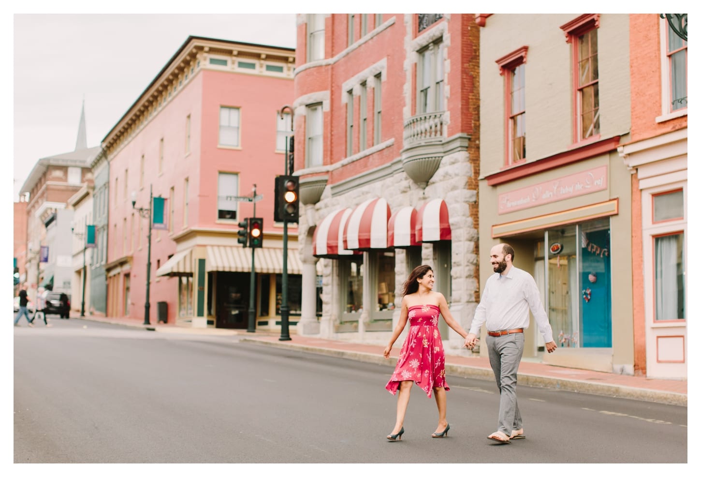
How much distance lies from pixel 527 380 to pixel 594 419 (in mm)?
4817

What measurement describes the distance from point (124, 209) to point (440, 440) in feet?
172

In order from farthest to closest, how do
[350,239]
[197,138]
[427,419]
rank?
[197,138], [350,239], [427,419]

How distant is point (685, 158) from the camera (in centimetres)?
1518

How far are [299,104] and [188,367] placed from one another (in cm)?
1587

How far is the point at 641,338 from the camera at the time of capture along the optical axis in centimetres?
1591

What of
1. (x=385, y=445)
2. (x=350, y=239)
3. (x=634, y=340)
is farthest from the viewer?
(x=350, y=239)

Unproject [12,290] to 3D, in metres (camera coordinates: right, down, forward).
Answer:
(-2.83, 0.44, 7.40)

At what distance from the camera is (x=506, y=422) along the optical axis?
833 cm

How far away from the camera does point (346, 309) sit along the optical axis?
95.6 feet

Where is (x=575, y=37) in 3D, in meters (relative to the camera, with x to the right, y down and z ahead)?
(4.68, -4.19, 18.41)

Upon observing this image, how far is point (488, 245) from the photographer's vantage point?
68.7 feet

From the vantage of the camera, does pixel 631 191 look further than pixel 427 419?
Yes

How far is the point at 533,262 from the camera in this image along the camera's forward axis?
20469mm

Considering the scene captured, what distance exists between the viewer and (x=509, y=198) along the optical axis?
20.2m

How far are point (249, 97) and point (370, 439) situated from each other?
35.4 meters

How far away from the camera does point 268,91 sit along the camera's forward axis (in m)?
42.8

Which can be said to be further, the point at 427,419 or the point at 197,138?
the point at 197,138

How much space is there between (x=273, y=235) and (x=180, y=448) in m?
33.2

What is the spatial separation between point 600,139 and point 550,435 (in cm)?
943

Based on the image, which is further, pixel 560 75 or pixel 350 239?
pixel 350 239

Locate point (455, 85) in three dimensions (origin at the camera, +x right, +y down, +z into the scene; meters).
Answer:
(2.62, -3.81, 22.09)

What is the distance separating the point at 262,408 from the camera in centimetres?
1094
